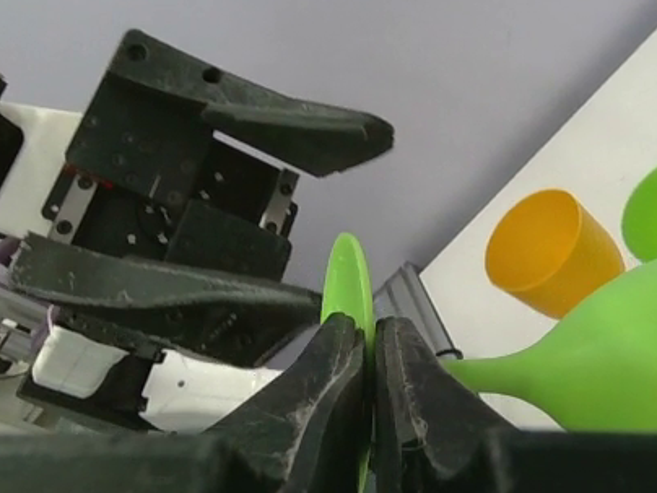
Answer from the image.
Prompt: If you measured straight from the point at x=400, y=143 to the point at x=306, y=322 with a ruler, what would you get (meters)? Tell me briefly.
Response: 0.553 meters

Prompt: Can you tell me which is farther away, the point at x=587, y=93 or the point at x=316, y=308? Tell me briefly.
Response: The point at x=587, y=93 is deeper.

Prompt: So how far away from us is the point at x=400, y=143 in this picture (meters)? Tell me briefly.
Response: The camera is 0.749 meters from the point at x=400, y=143.

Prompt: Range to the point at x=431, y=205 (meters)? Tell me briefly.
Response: Looks like 0.805 meters.

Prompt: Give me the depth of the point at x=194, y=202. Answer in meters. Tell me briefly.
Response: Depth: 0.270 meters.

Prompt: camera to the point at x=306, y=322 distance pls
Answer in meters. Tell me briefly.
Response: 0.224 meters from the camera.

